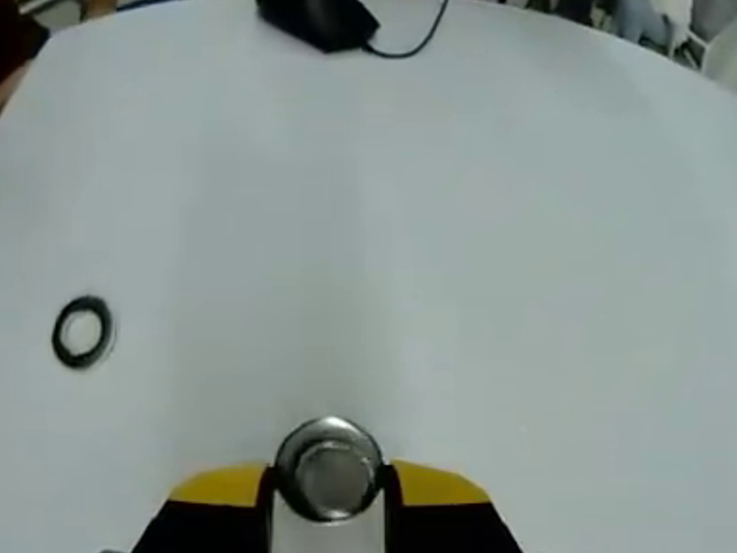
Please estimate how far pixel [328, 205] lies from pixel [360, 465]. (Unit: metres) Answer in JSON.
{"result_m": 0.124}
Distance of pixel [305, 471] relative to pixel [245, 69]? (Unit: metres) Answer in JSON.
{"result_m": 0.247}
Which is nearer to the camera, would you say: pixel [360, 465] or pixel [245, 69]? Answer in JSON.
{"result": "pixel [360, 465]"}
For the log: distance between pixel [462, 58] and pixel [535, 4]? (Unit: metres) Answer in JSON.
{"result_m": 1.979}
What distance is pixel [535, 4] from the camera at? (Unit: metres) Answer in JSON.
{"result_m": 1.612}
Going by depth from the camera, is pixel [462, 58] the nearer one relative to pixel [416, 358]? Answer in JSON.
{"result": false}
Tell me the distance from the camera to pixel [328, 205]. (Unit: metres) Answer in JSON.
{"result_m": 0.199}
depth of pixel [305, 471]
(Unit: metres) Answer in JSON.
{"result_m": 0.124}
